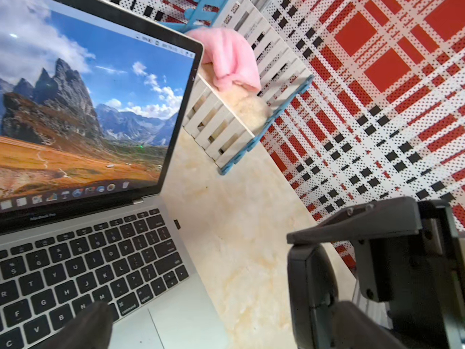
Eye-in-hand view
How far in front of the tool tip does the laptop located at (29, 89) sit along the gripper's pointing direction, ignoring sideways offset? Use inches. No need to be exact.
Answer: 5 in
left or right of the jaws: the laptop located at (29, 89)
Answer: left
